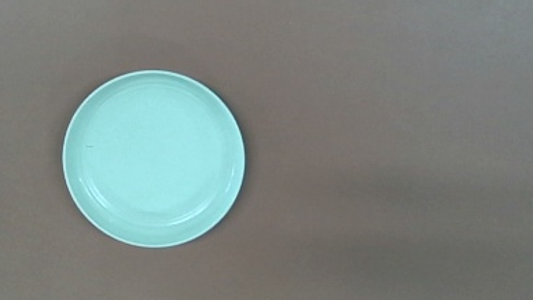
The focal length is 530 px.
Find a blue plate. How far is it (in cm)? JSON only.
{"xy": [154, 147], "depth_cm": 59.9}
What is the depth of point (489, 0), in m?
0.567
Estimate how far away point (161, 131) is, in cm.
59.5
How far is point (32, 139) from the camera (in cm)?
60.5
